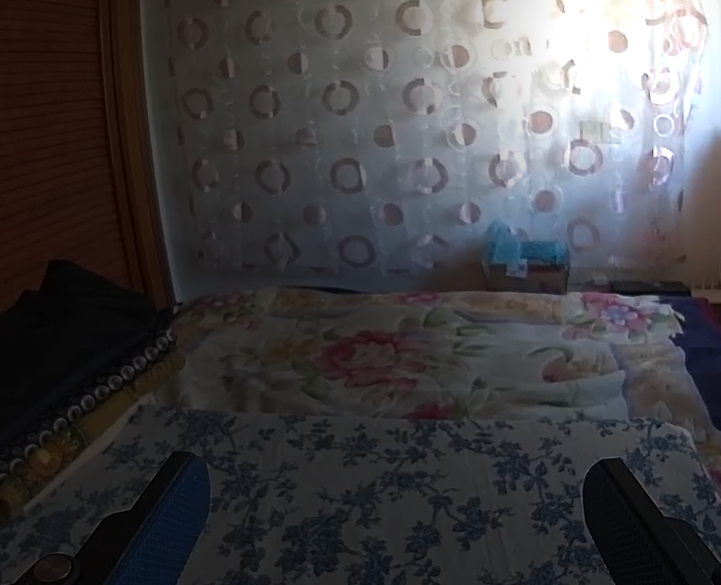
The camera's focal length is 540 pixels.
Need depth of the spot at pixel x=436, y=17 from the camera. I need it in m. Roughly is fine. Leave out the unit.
1.8
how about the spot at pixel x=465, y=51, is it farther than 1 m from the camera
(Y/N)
Y
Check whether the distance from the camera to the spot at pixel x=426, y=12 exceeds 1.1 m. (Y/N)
Y
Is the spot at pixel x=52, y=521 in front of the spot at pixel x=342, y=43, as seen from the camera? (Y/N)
Y
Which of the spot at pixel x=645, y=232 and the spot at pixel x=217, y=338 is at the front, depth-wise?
spot at pixel x=217, y=338
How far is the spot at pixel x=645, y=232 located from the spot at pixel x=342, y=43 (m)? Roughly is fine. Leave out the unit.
1.4
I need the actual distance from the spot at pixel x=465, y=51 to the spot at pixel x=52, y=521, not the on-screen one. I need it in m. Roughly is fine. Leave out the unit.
2.0
